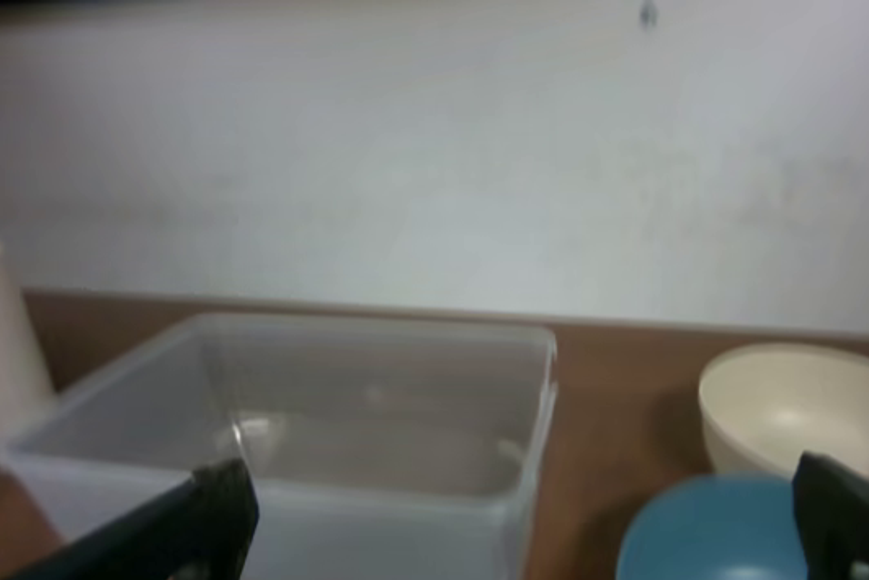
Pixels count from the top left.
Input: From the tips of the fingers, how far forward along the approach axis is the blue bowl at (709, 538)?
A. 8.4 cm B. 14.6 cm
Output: B
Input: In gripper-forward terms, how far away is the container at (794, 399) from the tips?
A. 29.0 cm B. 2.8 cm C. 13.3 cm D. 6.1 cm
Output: A
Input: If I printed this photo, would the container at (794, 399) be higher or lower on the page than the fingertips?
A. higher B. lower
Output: A
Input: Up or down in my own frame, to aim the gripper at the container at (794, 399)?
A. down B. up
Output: A
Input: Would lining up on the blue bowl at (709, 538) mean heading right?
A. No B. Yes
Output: B
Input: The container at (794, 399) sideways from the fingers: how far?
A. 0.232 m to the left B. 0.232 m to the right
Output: B
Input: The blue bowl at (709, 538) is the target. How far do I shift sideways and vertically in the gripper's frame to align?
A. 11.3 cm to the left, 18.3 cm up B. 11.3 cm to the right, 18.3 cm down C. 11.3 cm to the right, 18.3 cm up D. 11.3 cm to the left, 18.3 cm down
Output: B
